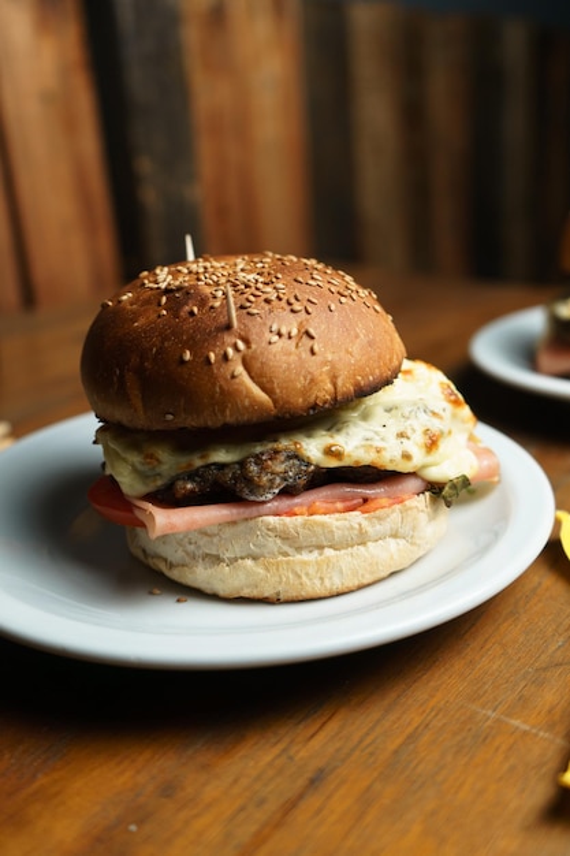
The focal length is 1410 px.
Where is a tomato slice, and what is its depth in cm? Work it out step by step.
Location: (112, 502)
Opposite edges: (95, 483), (134, 525)
Span in the image = √((134 - 95)² + (525 - 483)²) = 57 px
Physical span ≈ 2.1 cm
Depth = focal length × physical span / span in the image = 1410 × 2.1 / 57 = 51.9 cm
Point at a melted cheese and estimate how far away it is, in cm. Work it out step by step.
Location: (324, 439)
Opposite edges: (105, 461), (475, 420)
Span in the image = √((475 - 105)² + (461 - 420)²) = 372 px
Physical span ≈ 13.2 cm
Depth = focal length × physical span / span in the image = 1410 × 13.2 / 372 = 50.0 cm
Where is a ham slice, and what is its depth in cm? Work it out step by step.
Location: (291, 502)
Opposite edges: (144, 521), (496, 469)
Span in the image = √((496 - 144)² + (521 - 469)²) = 356 px
Physical span ≈ 12.2 cm
Depth = focal length × physical span / span in the image = 1410 × 12.2 / 356 = 48.3 cm
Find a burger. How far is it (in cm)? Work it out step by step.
Location: (269, 430)
Opposite edges: (85, 339), (446, 512)
Span in the image = √((446 - 85)² + (512 - 339)²) = 400 px
Physical span ≈ 13.9 cm
Depth = focal length × physical span / span in the image = 1410 × 13.9 / 400 = 49.0 cm
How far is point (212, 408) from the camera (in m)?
0.479
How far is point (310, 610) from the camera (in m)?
0.482
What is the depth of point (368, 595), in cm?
49.0
